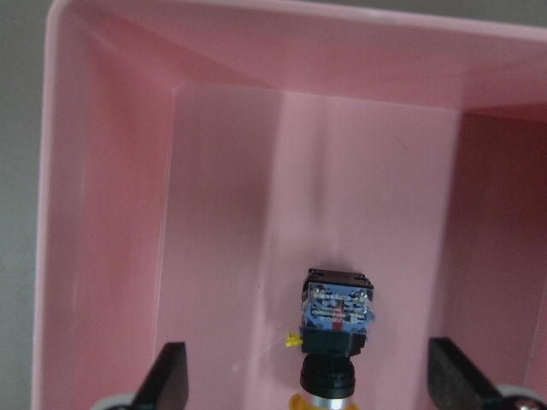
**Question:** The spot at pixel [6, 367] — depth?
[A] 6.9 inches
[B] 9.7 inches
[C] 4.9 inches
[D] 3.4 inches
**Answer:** [B] 9.7 inches

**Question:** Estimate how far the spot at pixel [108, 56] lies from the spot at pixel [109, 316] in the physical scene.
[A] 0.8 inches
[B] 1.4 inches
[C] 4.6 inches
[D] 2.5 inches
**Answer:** [C] 4.6 inches

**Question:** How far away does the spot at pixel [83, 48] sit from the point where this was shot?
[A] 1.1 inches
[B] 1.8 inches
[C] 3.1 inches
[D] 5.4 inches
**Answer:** [D] 5.4 inches

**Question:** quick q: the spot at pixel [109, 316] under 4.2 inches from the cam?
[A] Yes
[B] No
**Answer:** [B] No

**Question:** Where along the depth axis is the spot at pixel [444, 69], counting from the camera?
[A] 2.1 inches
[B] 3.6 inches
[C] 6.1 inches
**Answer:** [C] 6.1 inches

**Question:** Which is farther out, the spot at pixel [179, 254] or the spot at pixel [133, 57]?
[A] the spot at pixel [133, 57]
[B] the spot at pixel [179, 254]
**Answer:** [B] the spot at pixel [179, 254]

